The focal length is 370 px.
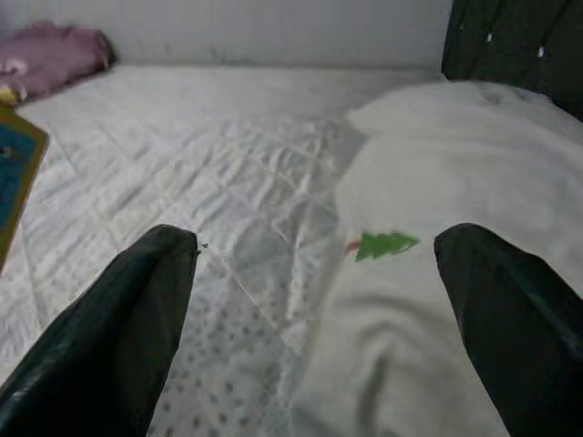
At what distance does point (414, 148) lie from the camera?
37.2cm

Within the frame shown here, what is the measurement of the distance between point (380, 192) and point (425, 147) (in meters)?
0.070

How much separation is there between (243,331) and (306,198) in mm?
269

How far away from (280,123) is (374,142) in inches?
18.40

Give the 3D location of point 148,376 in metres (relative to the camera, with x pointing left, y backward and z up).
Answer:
(0.028, -0.072, -0.032)

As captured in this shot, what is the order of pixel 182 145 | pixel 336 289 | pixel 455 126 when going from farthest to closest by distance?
pixel 182 145 → pixel 455 126 → pixel 336 289

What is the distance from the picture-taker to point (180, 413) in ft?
0.988

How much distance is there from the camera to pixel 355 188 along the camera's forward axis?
381 millimetres

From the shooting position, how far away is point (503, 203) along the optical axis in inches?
10.42

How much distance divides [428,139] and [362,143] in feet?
0.322

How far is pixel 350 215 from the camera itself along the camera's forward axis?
1.130ft

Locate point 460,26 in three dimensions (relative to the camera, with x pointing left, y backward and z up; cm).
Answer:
(-48.2, -105.8, 53.9)

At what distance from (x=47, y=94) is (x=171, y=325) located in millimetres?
1321

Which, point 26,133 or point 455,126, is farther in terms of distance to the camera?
point 455,126

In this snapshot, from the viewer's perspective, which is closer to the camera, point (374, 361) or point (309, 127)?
point (374, 361)

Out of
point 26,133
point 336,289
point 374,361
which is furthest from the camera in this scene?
point 26,133

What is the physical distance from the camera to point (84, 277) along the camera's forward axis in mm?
437

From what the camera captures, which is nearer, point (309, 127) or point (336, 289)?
point (336, 289)

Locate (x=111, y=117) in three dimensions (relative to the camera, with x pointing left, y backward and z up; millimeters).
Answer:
(450, -921, 242)

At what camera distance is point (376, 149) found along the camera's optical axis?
41.4 cm

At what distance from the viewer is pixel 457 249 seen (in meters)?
0.094

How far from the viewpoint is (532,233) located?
239 mm

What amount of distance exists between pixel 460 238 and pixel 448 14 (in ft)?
4.448
